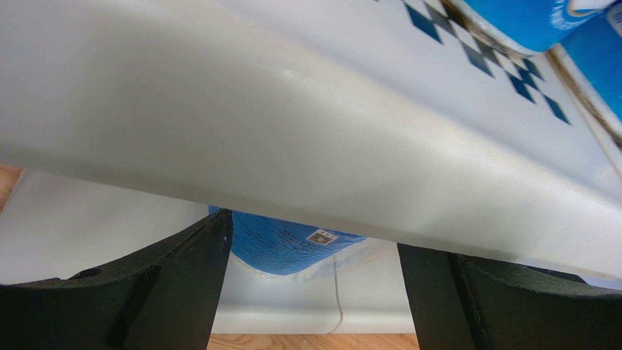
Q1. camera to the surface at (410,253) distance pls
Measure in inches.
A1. 4.9 in from the camera.

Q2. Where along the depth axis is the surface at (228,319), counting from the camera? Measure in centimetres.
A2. Close to 21.6 cm.

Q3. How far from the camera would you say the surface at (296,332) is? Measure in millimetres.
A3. Roughly 249 mm from the viewpoint.

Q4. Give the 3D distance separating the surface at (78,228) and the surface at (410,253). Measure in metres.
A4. About 0.195 m apart.

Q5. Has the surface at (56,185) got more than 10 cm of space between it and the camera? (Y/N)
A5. Y.

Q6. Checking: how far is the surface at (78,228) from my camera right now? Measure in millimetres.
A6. The depth is 192 mm.

